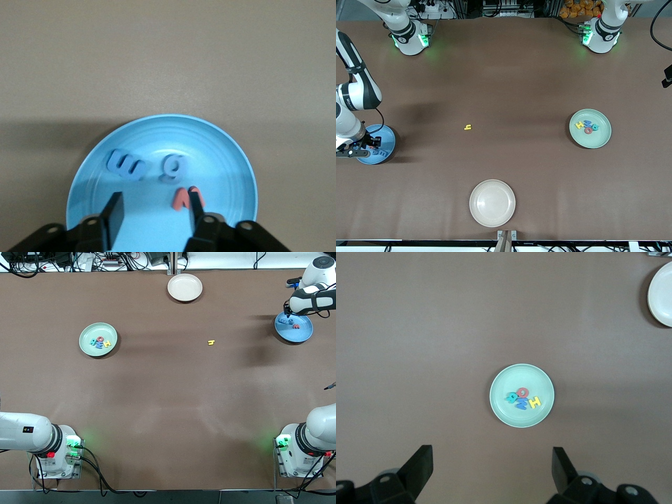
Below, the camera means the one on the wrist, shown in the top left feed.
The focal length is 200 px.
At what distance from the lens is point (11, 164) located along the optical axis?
198mm

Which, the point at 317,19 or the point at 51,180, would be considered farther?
the point at 317,19

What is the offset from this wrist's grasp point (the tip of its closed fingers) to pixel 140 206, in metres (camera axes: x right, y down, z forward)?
(-0.020, 0.027, 0.056)

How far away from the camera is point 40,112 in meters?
0.201

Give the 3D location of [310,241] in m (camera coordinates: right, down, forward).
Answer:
(0.187, 0.152, 0.268)

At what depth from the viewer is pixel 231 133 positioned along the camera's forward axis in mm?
240

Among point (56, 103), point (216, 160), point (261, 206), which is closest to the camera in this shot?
point (56, 103)

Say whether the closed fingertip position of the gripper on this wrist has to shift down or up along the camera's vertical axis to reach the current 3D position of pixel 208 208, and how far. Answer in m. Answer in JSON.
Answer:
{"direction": "down", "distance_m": 0.035}

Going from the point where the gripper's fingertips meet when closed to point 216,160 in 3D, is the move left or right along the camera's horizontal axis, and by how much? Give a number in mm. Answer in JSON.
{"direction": "right", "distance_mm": 65}

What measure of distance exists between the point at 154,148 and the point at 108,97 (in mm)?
71

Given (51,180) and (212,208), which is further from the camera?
(212,208)

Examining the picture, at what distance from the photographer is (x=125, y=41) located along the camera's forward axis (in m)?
0.213

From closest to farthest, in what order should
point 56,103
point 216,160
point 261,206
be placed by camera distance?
point 56,103 → point 216,160 → point 261,206

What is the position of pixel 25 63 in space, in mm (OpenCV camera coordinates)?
(-141, -63, 196)

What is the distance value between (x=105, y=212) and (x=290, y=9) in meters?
0.299

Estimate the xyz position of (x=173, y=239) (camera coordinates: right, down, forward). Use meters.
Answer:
(0.005, 0.128, 0.228)

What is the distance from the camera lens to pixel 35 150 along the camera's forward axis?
0.202 metres

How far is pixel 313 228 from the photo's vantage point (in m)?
0.268

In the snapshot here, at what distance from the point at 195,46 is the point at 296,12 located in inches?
5.45

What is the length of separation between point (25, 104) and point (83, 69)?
0.065 metres

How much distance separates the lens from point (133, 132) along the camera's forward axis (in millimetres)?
204

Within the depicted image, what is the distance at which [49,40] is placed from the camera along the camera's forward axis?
199 mm

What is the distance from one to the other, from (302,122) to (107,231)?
0.845ft

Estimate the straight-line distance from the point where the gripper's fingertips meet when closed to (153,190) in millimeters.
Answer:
59

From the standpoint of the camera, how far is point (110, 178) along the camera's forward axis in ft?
0.692

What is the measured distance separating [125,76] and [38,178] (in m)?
0.136
